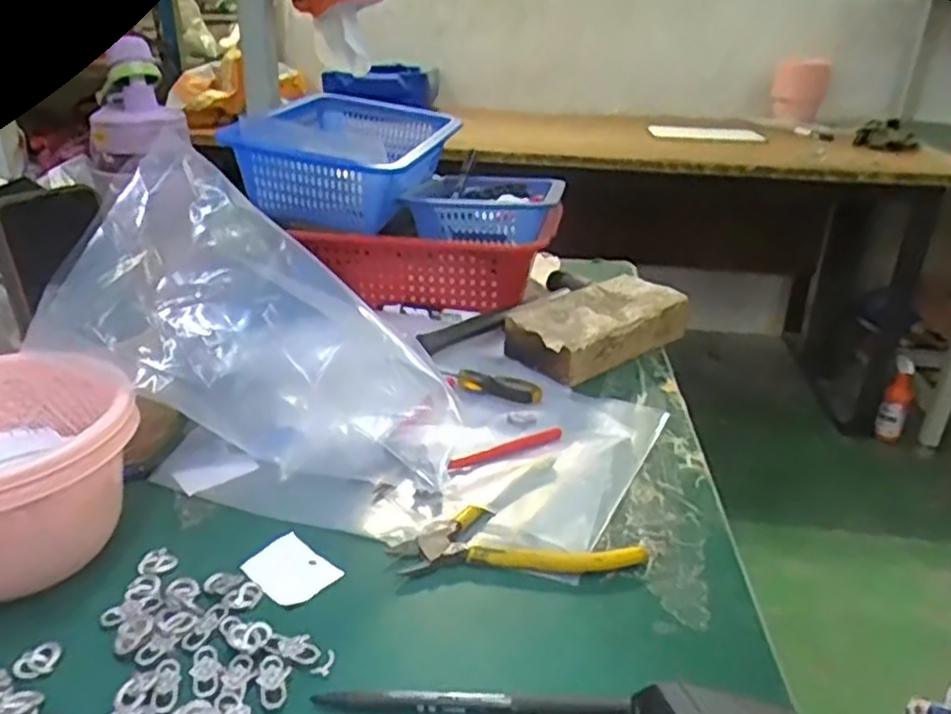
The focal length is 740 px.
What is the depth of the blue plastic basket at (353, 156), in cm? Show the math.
Edge pixels: (215, 137), (437, 165)
Actual size ≈ 24.9 cm
Size in the image = √((437 − 215)² + (165 − 137)²) = 224 px
Depth = focal length × actual size / size in the image = 740 × 24.9 / 224 = 82.3 cm
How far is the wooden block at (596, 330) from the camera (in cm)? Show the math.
Edge pixels: (513, 359), (681, 292)
Actual size ≈ 17.9 cm
Size in the image = √((681 − 513)² + (359 − 292)²) = 181 px
Depth = focal length × actual size / size in the image = 740 × 17.9 / 181 = 73.2 cm
